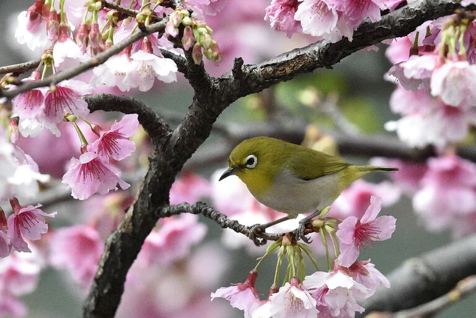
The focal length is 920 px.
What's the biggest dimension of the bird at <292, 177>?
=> 10.0 cm
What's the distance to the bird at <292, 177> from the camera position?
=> 54.1 cm
